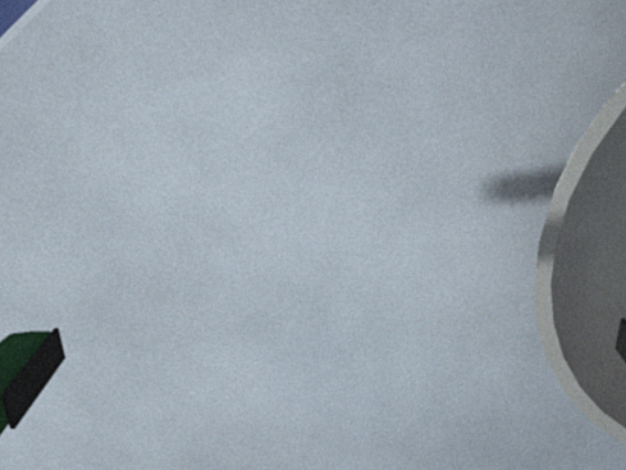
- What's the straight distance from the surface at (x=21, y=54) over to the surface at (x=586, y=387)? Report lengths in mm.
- It's about 127 mm.
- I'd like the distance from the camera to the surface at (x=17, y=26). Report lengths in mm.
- Estimated at 114 mm.
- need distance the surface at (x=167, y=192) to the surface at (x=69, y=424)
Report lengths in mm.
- The distance is about 67 mm.
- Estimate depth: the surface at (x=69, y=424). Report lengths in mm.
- Estimated at 150 mm.
